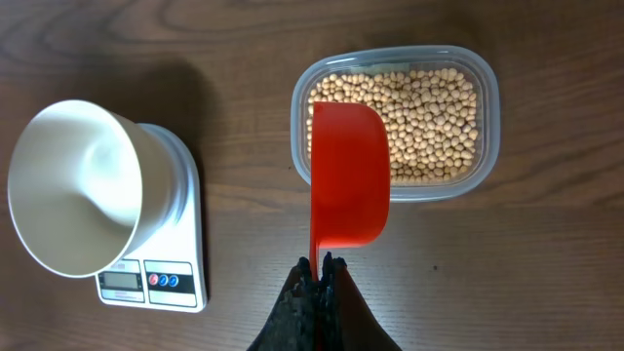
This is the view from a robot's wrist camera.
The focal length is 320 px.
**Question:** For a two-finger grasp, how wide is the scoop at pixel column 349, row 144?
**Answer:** 2.6 cm

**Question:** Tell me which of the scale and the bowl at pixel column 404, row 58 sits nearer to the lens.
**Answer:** the bowl

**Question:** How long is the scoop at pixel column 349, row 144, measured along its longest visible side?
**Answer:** 5.0 cm

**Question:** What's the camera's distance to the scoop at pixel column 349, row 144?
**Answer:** 10.4 cm

